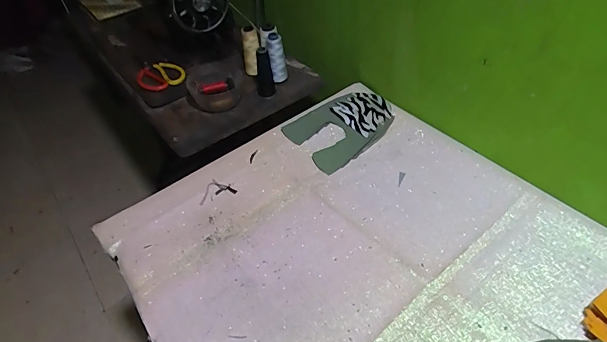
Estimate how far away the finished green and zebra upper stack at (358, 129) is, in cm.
77.5
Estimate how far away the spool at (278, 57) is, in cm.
87.7
